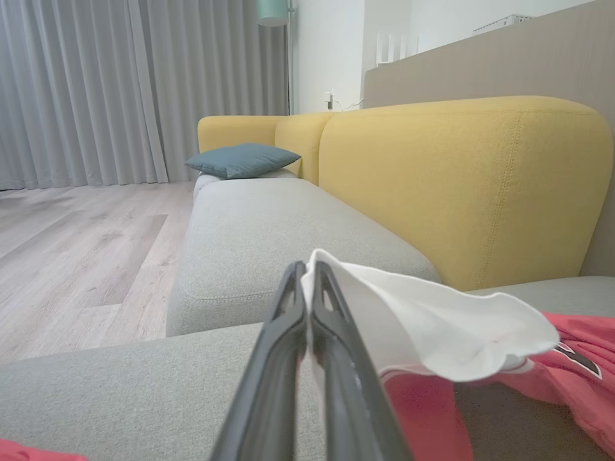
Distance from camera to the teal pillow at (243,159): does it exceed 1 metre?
Yes.
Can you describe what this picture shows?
A gripper holds a piece of white and pinkish-red fabric over a grey sofa with yellow backrests, in a room with a wood-look floor and grey curtains.
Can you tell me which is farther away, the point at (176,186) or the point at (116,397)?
The point at (176,186).
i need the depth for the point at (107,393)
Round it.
About 0.3 metres.
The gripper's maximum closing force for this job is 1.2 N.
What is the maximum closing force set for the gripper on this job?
The maximum closing force is set to 1.2 N.
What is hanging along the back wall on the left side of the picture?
Long grey curtains
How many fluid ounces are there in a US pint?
There are 16 US fluid ounces in a US pint.
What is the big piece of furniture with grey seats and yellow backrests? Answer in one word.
Sofa
